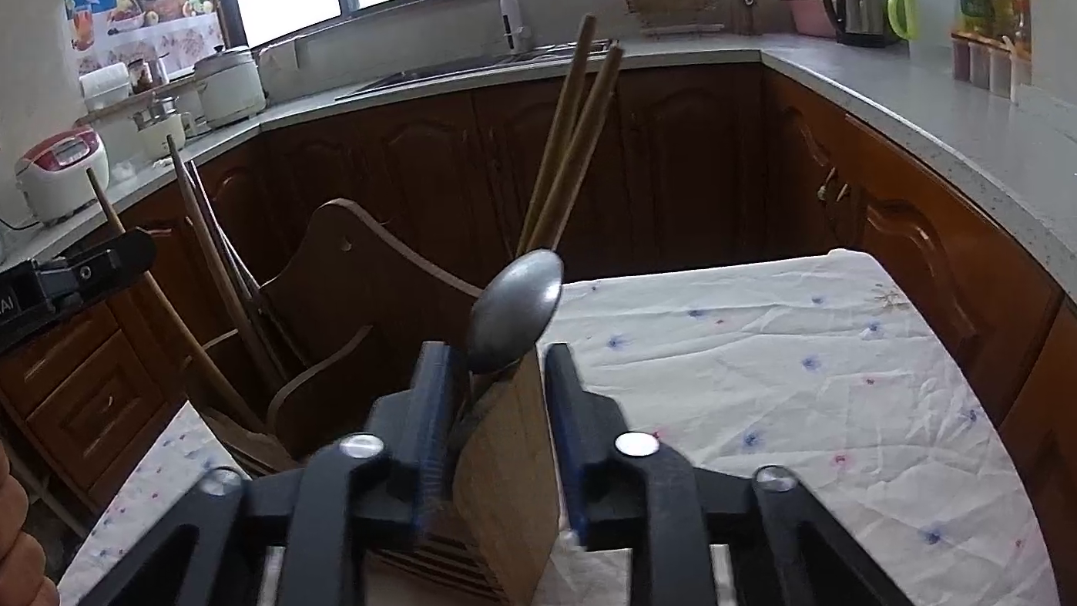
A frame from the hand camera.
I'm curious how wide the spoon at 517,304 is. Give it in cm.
1.8
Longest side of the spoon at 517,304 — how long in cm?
3.6
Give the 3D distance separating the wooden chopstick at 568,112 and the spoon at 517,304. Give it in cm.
5.2
